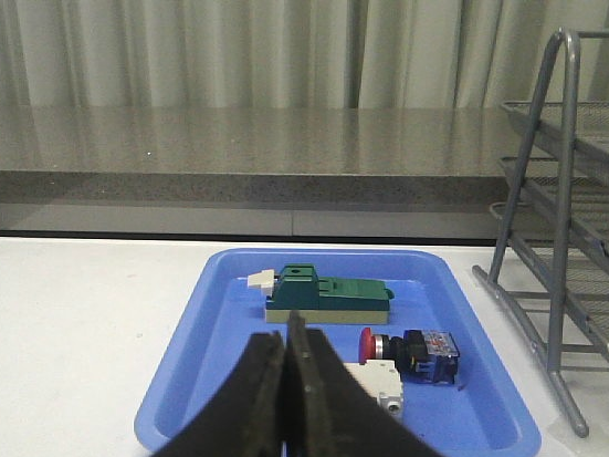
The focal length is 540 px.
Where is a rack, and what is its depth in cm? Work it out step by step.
Location: (567, 216)
Edge pixels: (555, 33), (555, 391)
Size in pixels = 391 - 33 = 358 px
Actual size ≈ 27.3 cm
Distance from the camera = focal length · actual size / size in pixels = 540 · 27.3 / 358 = 41.2 cm
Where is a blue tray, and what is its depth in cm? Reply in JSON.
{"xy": [476, 421], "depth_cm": 39.3}
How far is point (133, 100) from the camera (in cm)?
125.7
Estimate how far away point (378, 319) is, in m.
0.523
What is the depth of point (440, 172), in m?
0.698
